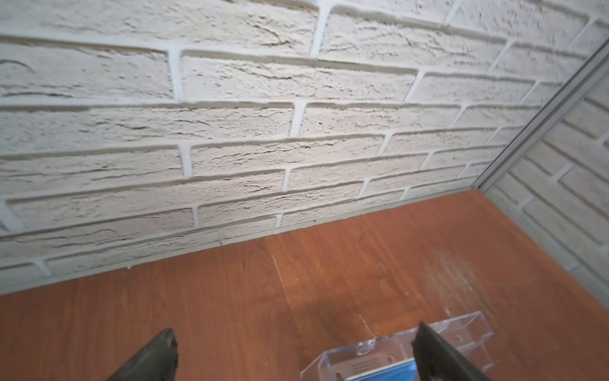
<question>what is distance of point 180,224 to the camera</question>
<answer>Approx. 343 millimetres</answer>
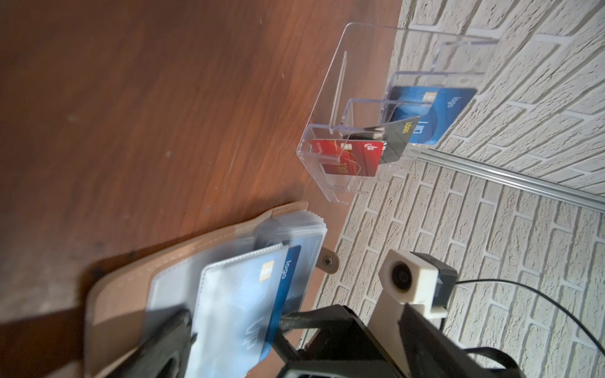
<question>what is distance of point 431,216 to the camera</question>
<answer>Approx. 728 millimetres</answer>
